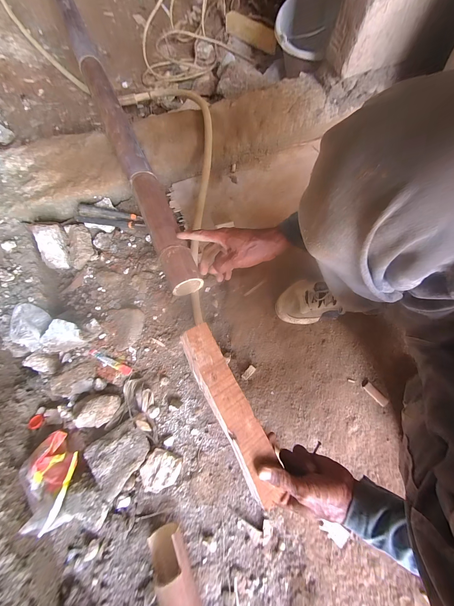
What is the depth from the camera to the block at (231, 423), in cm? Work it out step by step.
Edge pixels: (192, 327), (278, 504)
Physical size across the view ≈ 28.5 cm
Size in the image = √((278 − 192)² + (504 − 327)²) = 197 px
Focal length ≈ 230 px
Depth = focal length × physical size ÷ size in the image = 230 × 28.5 ÷ 197 = 33.3 cm
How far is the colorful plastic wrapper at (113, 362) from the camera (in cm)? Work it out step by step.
Edge pixels: (89, 352), (132, 373)
Physical size across the view ≈ 10.3 cm
Size in the image = √((132 − 89)² + (373 − 352)²) = 48 px
Depth = focal length × physical size ÷ size in the image = 230 × 10.3 ÷ 48 = 49.4 cm
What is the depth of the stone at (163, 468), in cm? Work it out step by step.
Edge pixels: (157, 448), (157, 493)
Physical size across the view ≈ 9.0 cm
Size in the image = 493 − 448 = 45 px
Depth = focal length × physical size ÷ size in the image = 230 × 9.0 ÷ 45 = 46.0 cm
